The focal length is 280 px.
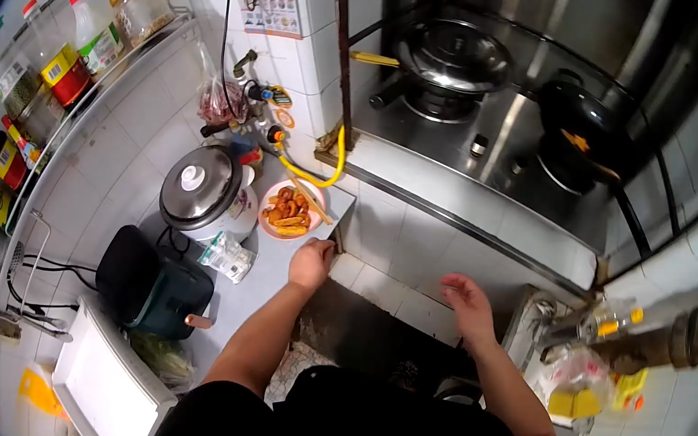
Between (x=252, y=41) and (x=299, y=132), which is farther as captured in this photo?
(x=299, y=132)

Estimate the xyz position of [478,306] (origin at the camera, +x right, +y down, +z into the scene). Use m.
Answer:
(0.195, 0.134, 0.376)

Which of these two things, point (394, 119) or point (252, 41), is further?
point (394, 119)

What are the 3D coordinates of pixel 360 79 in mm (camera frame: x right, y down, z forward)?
(27, -371, 684)

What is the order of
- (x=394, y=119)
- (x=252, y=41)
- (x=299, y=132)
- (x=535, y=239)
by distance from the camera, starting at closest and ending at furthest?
(x=252, y=41) < (x=535, y=239) < (x=299, y=132) < (x=394, y=119)

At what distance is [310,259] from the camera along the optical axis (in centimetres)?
50.3

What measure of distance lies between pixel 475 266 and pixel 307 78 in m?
0.738

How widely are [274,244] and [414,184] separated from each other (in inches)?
16.80

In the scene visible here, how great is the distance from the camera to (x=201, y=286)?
71.1 cm

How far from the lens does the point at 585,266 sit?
55.7cm

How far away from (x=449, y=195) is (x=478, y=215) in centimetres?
9.2

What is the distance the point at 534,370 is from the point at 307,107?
0.925 metres

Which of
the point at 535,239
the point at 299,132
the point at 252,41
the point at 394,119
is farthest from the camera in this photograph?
the point at 394,119

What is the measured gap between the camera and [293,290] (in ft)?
1.523

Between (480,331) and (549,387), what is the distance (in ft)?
1.669

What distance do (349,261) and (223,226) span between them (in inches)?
33.21

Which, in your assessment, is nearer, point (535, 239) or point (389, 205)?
point (535, 239)

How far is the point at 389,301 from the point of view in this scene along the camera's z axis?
1322mm

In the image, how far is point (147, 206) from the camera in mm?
648

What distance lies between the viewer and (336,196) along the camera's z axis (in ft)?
2.846

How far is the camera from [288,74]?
0.570 m

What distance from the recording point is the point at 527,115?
667 millimetres

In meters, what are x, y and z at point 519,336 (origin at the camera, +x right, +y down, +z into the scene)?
(0.476, 0.333, 0.630)
